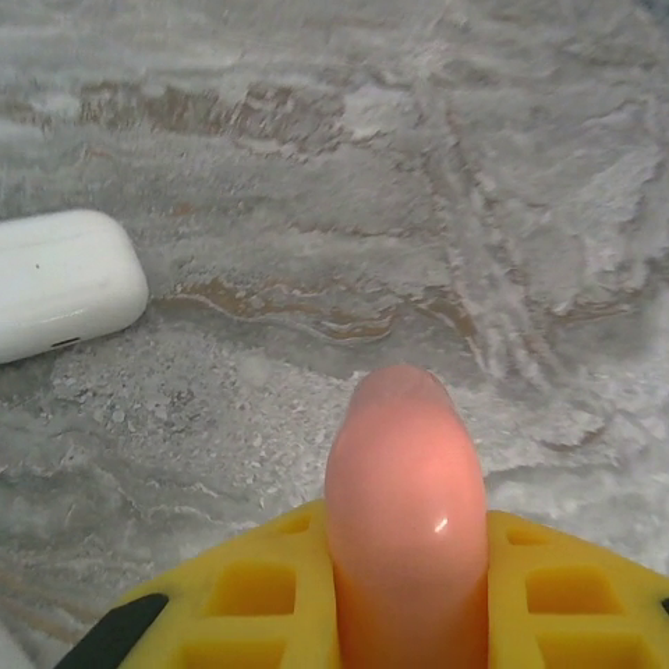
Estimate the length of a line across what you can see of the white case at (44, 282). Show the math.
Real size ≈ 4.4 cm
Opposite edges: (33, 216), (55, 348)
Size in pixels = √((55 − 33)² + (348 − 216)²) = 134 px
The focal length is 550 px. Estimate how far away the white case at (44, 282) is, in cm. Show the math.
Distance from the camera = focal length × real size ÷ size in pixels = 550 × 4.4 ÷ 134 = 18.1 cm
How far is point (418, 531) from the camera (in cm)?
6.7
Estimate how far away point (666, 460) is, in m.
0.267
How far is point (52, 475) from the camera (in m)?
0.165
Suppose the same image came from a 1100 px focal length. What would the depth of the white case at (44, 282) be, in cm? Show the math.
Distance from the camera = focal length × real size ÷ size in pixels = 1100 × 4.4 ÷ 134 = 36.1 cm
